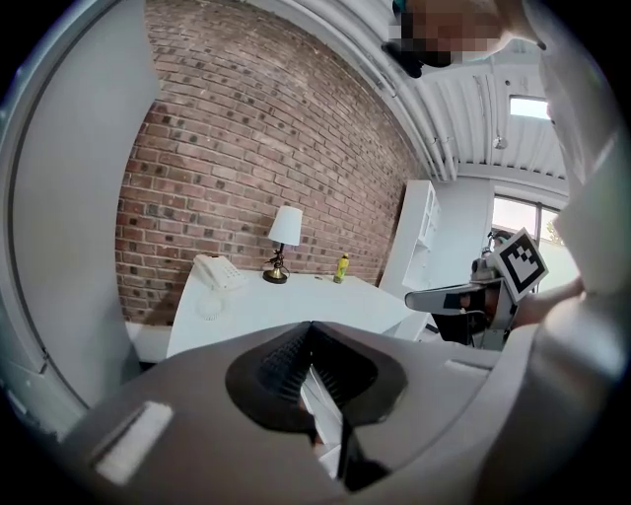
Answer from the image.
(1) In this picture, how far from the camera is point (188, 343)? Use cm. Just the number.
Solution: 24
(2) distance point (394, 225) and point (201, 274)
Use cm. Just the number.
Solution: 189
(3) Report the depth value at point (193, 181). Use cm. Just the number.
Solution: 52
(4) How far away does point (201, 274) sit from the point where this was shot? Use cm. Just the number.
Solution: 50
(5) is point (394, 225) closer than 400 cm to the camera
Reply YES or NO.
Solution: YES.
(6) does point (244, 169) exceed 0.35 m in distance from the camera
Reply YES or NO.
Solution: YES.
